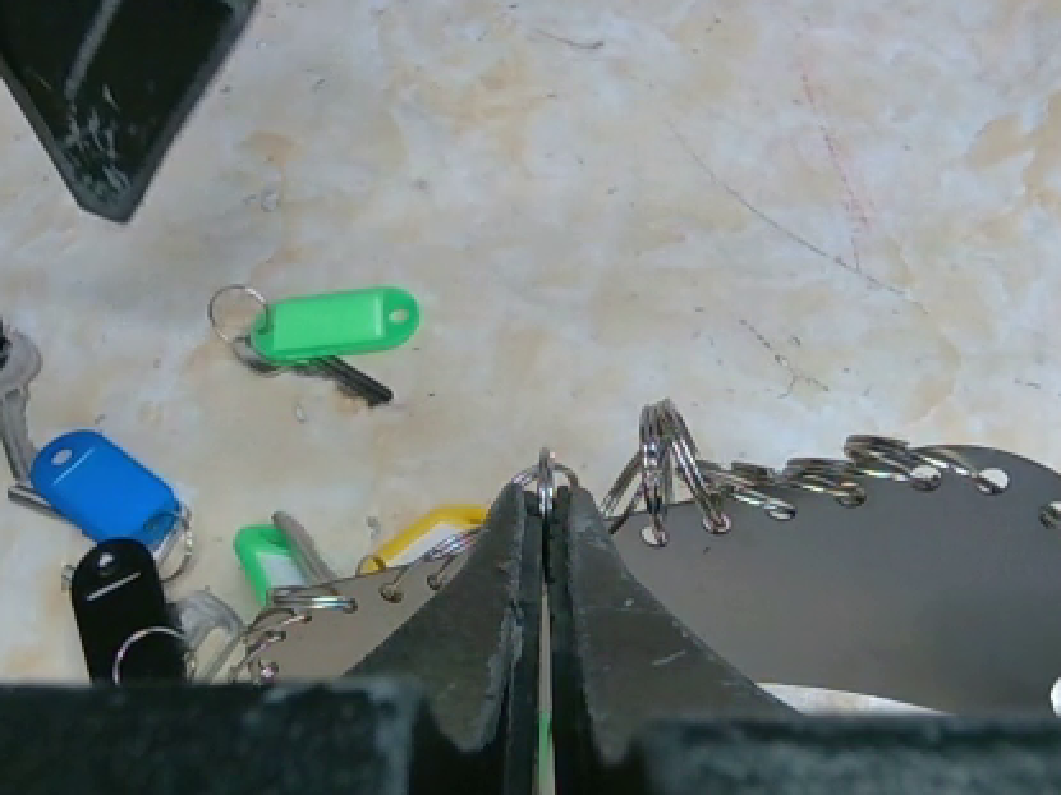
Sweeping a sheet leftward across the whole view, which ends up covered last: the blue key at pixel x=108, y=494 or the green tag at pixel x=374, y=320? Answer in JSON.
Answer: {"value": "the blue key"}
A sideways reach starts at the green tag at pixel x=374, y=320 and ends at the blue key at pixel x=108, y=494. Which image direction is that, right or left? Answer in JSON.
Answer: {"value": "left"}
